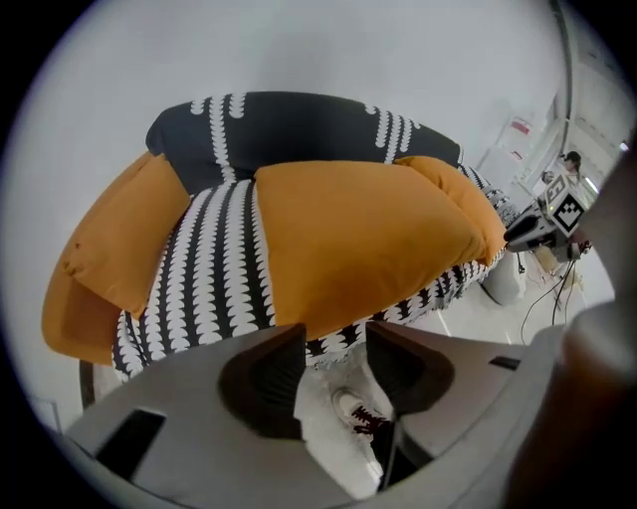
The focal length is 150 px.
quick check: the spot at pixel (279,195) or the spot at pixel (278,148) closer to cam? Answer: spot at pixel (279,195)
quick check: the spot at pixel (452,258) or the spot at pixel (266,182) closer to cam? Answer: spot at pixel (452,258)
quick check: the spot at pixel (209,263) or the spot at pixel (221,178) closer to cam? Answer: spot at pixel (209,263)
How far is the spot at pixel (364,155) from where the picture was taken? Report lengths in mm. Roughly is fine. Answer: 520
